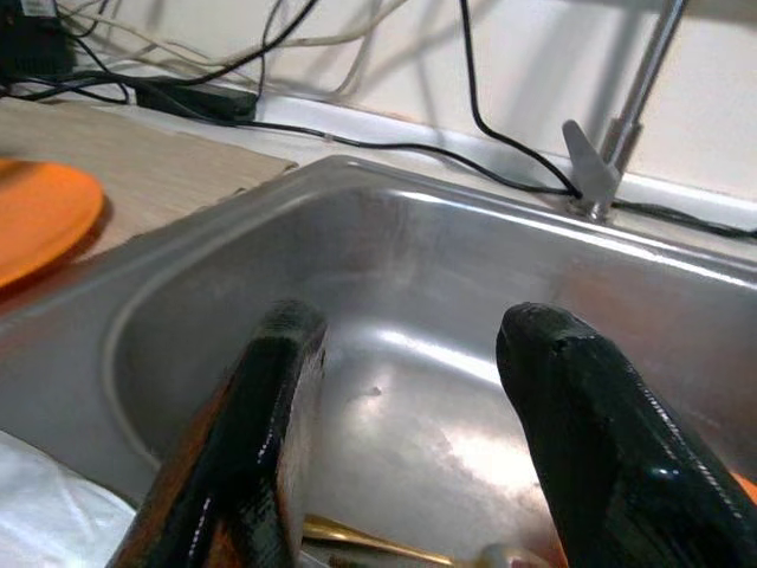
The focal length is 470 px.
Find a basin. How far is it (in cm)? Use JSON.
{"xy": [414, 263], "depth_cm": 48.3}
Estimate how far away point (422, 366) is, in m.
0.500
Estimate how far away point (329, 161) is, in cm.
49.1
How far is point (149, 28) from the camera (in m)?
0.618
